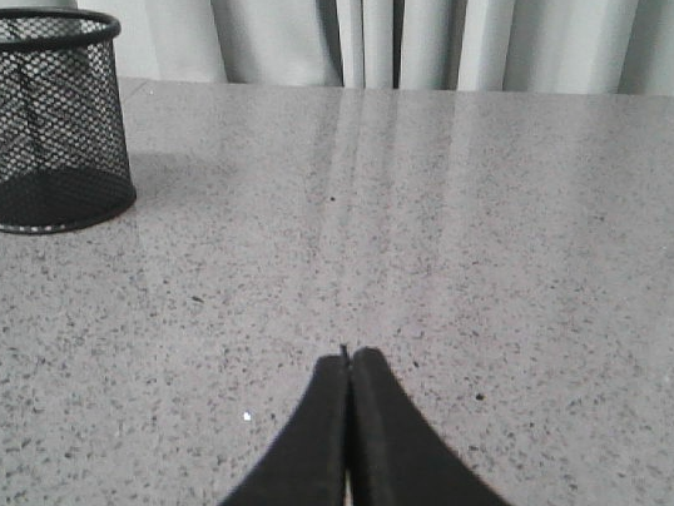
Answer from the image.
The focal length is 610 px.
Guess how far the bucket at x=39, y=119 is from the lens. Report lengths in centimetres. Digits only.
29.3
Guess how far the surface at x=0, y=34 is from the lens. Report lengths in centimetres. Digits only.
33.1
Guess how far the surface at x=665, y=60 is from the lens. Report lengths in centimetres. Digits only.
58.3
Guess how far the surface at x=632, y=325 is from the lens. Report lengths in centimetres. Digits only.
26.1
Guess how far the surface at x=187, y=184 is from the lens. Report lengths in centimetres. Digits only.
37.5
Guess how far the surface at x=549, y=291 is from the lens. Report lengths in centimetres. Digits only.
28.1
